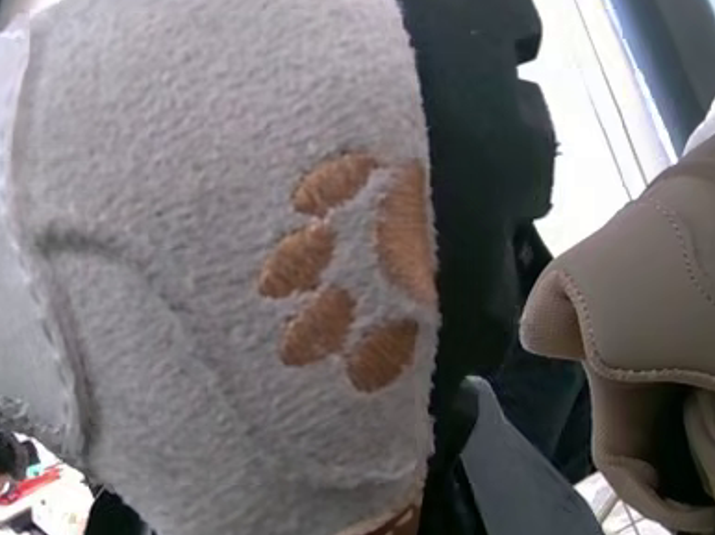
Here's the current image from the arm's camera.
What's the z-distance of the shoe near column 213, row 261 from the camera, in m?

Somewhere near 0.056m.

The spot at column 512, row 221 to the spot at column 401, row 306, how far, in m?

It comes to 0.015m.

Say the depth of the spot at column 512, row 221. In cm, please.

Around 6.8cm.

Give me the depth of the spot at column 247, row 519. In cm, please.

Somewhere near 5.6cm.

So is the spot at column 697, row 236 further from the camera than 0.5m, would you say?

No.

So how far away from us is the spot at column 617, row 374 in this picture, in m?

Close to 0.184m.

